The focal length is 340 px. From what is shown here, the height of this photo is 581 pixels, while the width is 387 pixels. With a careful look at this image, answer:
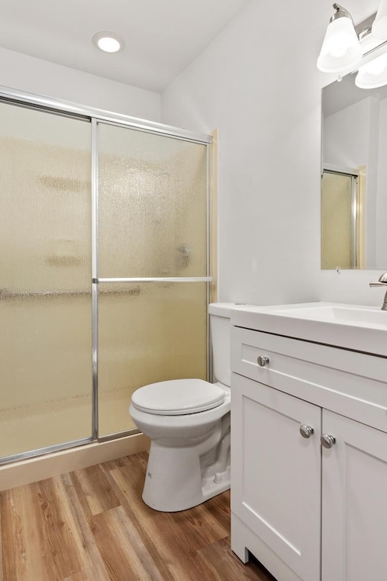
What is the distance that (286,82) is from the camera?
159 cm

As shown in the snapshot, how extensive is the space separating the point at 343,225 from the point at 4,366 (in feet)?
5.40

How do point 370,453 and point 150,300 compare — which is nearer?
point 370,453

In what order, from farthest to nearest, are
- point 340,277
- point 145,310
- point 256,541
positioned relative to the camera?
point 145,310, point 340,277, point 256,541

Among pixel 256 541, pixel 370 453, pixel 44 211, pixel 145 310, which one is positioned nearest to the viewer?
pixel 370 453

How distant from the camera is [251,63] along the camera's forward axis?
70.5 inches

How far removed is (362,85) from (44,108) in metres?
1.44

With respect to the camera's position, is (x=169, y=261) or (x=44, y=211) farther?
(x=169, y=261)

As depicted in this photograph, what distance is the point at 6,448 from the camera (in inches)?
64.9

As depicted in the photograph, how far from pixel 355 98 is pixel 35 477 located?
219cm

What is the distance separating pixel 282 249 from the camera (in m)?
1.65

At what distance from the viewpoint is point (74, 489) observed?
162 cm

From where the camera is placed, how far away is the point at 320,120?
1444 mm

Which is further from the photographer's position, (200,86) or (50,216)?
(200,86)

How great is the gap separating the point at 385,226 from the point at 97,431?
5.51 feet

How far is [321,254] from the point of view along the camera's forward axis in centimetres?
147

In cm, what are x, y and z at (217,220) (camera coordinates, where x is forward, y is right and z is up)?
(215, 15, 44)

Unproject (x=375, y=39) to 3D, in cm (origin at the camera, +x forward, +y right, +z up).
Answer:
(121, 64, 89)

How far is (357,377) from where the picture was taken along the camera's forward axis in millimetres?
808

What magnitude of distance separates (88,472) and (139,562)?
66cm

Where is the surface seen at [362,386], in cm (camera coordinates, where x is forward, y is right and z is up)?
(80, 38, -22)

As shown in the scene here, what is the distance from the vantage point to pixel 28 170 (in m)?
1.65

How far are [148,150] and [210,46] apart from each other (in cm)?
79
